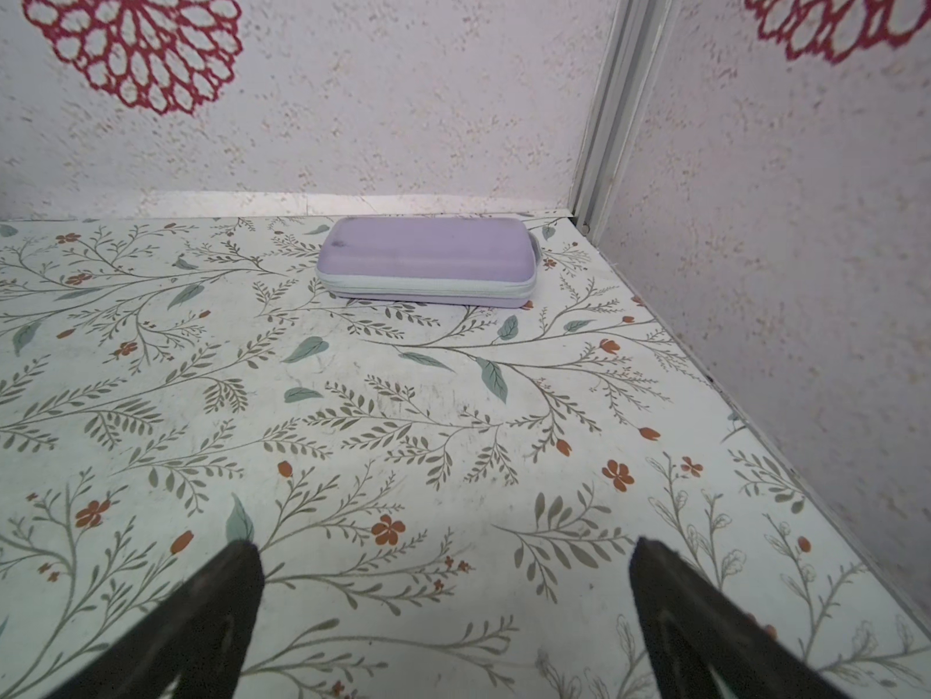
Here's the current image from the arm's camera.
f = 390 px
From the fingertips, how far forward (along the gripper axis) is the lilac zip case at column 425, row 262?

248 mm.

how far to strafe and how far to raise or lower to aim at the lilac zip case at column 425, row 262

Left: 20 mm / up: 0 mm.

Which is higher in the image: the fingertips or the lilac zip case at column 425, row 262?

The lilac zip case at column 425, row 262.

